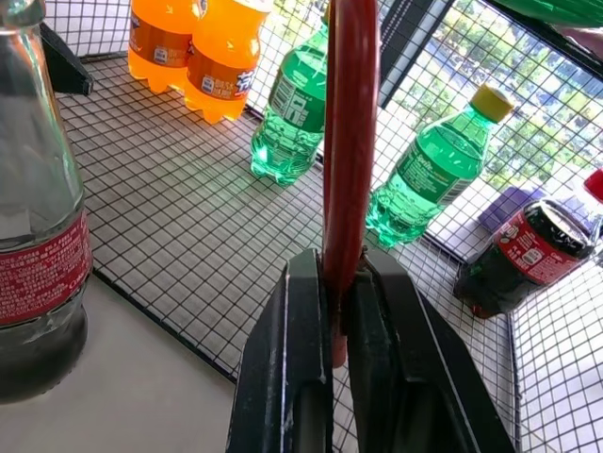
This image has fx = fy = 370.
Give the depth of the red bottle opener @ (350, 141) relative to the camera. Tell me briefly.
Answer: Measured from the camera, the red bottle opener @ (350, 141) is 6 cm away.
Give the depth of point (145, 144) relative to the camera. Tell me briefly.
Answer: Measured from the camera, point (145, 144) is 31 cm away.
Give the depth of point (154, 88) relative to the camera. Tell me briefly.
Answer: Measured from the camera, point (154, 88) is 36 cm away.
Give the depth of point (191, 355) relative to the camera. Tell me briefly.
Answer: Measured from the camera, point (191, 355) is 20 cm away.
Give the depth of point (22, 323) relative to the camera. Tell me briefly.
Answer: Measured from the camera, point (22, 323) is 13 cm away.
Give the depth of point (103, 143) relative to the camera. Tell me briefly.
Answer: Measured from the camera, point (103, 143) is 29 cm away.
